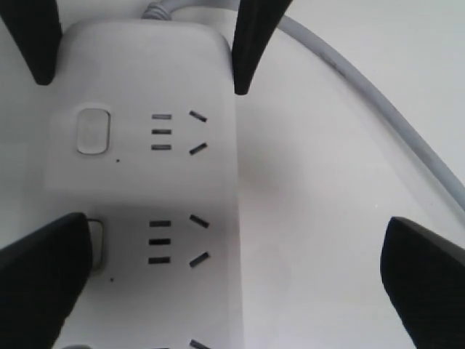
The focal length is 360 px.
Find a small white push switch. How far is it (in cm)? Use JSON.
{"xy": [92, 120], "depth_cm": 14.1}
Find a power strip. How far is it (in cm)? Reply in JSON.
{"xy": [141, 153], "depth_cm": 14.0}
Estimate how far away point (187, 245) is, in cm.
13.4
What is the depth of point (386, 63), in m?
0.202
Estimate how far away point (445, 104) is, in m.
0.201
